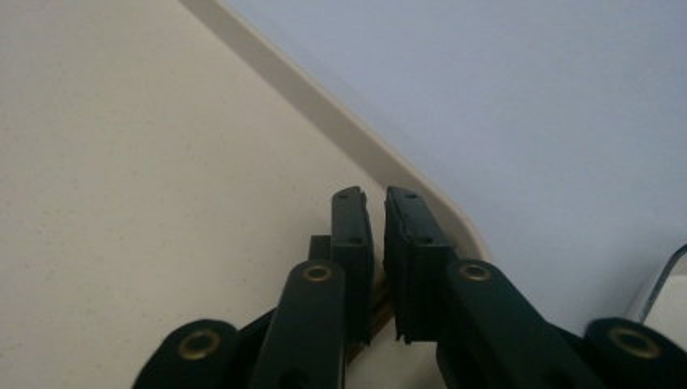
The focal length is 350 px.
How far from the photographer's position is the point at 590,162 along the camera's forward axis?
0.468 feet

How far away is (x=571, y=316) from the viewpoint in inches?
4.59

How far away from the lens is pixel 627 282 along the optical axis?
123 mm

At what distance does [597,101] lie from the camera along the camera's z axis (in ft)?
0.515

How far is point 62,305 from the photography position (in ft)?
0.340

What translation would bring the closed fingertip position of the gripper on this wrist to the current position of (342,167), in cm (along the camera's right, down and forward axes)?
(-0.9, -1.6, 1.7)

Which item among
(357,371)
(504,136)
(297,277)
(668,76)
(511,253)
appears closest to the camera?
(297,277)

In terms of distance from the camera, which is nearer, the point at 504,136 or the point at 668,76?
the point at 504,136

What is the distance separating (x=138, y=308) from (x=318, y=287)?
0.071 metres

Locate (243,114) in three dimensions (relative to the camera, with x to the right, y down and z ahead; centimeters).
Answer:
(-3.8, -3.1, 13.6)

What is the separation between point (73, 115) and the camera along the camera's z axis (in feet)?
0.426

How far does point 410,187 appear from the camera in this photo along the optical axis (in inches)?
4.69

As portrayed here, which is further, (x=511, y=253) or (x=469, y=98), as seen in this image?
(x=469, y=98)

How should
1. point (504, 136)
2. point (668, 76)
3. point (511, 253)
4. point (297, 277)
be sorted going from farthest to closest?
1. point (668, 76)
2. point (504, 136)
3. point (511, 253)
4. point (297, 277)

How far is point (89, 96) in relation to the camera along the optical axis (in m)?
0.134

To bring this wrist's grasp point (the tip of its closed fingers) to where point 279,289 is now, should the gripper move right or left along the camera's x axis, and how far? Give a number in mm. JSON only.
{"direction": "left", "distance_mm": 29}

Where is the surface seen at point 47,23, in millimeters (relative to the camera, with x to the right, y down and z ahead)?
(-124, -72, 147)

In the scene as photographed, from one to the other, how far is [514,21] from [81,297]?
21.3 cm

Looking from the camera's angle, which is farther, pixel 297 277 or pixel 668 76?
pixel 668 76

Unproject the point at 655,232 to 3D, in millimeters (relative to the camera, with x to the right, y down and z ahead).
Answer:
(118, 14, 132)

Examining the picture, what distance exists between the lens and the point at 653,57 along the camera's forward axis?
0.561 feet

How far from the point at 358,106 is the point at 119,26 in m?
0.108

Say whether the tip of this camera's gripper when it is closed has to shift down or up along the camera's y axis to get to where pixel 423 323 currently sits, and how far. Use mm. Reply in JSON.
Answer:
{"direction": "down", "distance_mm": 22}

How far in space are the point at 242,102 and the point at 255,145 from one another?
20 mm

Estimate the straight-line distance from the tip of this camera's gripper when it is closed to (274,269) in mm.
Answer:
35
